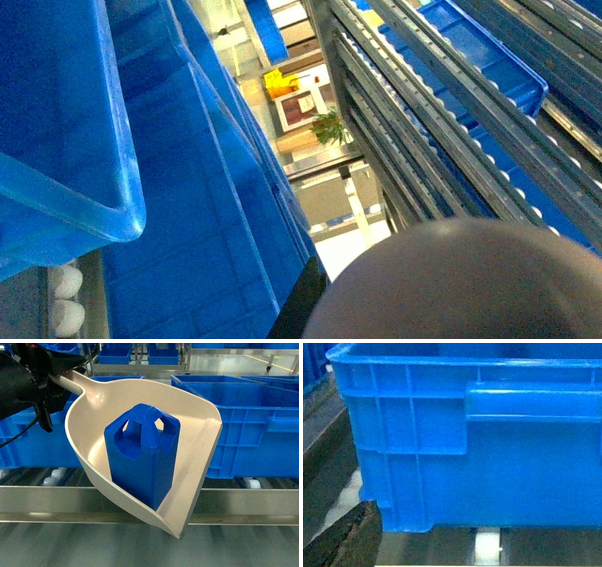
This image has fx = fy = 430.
Input: At what distance from the camera does the crate at (533, 417) appear in cm? Use a full sentence.
Output: The distance from the camera to the crate at (533, 417) is 31.0 centimetres.
Input: Which sits closer to the camera, the point at (451, 483) or the point at (504, 392), in this frame? Use a full sentence.
Output: Of the point at (451, 483) and the point at (504, 392), the one in front from the camera's view is the point at (504, 392).
Input: Let me know the depth of the point at (308, 467). (in cm) Use a full sentence.
Output: The depth of the point at (308, 467) is 52.4 centimetres.
